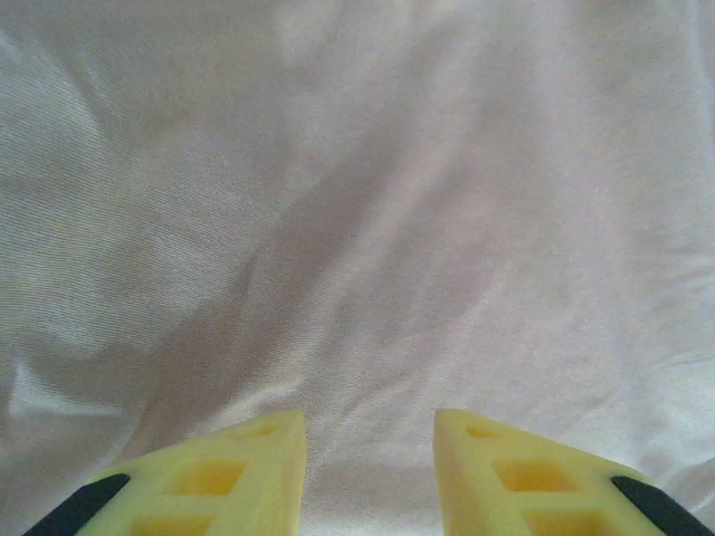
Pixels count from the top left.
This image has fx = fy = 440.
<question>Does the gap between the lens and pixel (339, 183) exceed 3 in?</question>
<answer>yes</answer>
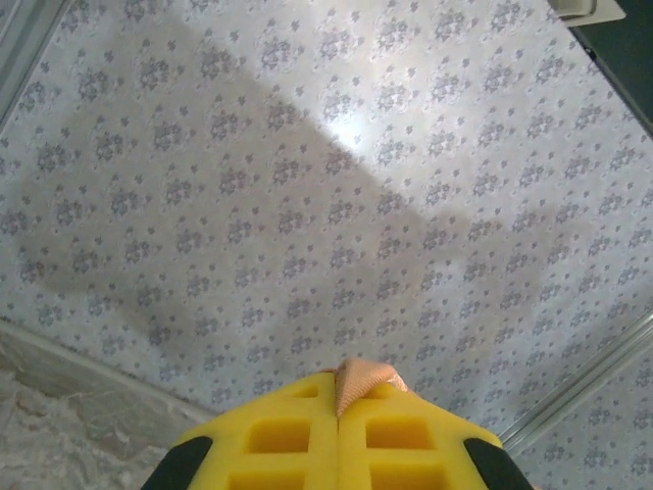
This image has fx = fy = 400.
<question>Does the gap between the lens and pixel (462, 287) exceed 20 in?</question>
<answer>yes</answer>
